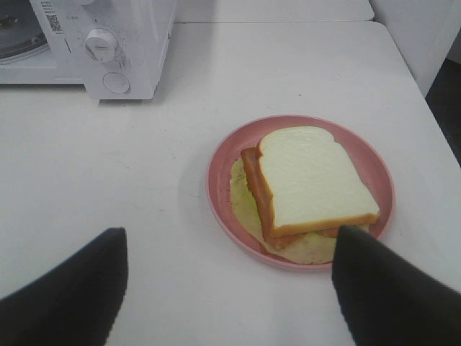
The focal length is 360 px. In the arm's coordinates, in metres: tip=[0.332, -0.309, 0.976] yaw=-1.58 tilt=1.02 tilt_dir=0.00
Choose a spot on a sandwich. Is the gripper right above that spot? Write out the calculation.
Sandwich: pixel (306, 189)
Going straight down, the gripper lands: below the picture
Gap right in the picture ≈ 0.080 m
Gap up in the picture ≈ 0.151 m
Picture right, in the arm's axes = (cos(yaw), sin(yaw)) = (cos(-1.58), sin(-1.58)) = (-0.009, -1.000)
Picture up, in the arm's axes = (-sin(yaw), cos(yaw)) = (1.000, -0.009)
Move = gap right × picture right + gap up × picture up = 0.080 × (-0.009, -1.000) + 0.151 × (1.000, -0.009) = (0.150, -0.081) m
New position = tip + move = (0.332, -0.309) + (0.150, -0.081) = (0.482, -0.390) m
Length of the move = √(0.150² + (-0.081)²) = 0.170 m
Lined up (within 0.02 m)? 0.170 ≥ 0.02, so no
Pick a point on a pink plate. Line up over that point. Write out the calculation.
Pink plate: pixel (224, 169)
Going straight down, the gripper lands: below the picture
Gap right in the picture ≈ -0.005 m
Gap up in the picture ≈ 0.206 m
Picture right, in the arm's axes = (cos(yaw), sin(yaw)) = (cos(-1.58), sin(-1.58)) = (-0.009, -1.000)
Picture up, in the arm's axes = (-sin(yaw), cos(yaw)) = (1.000, -0.009)
Move = gap right × picture right + gap up × picture up = -0.005 × (-0.009, -1.000) + 0.206 × (1.000, -0.009) = (0.206, 0.003) m
New position = tip + move = (0.332, -0.309) + (0.206, 0.003) = (0.538, -0.306) m
Length of the move = √(0.206² + 0.003²) = 0.206 m
Lined up before moving (within 0.02 m)? 0.206 ≥ 0.02, so no
